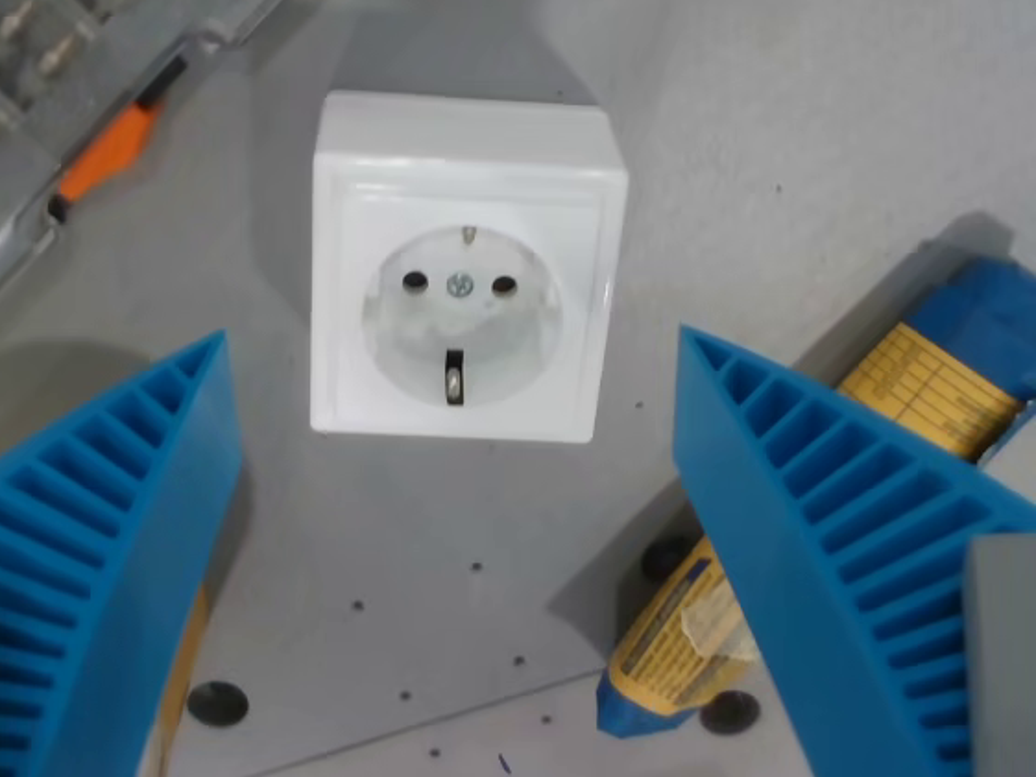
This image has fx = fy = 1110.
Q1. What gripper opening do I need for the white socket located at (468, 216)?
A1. It measures about 2.3 in.

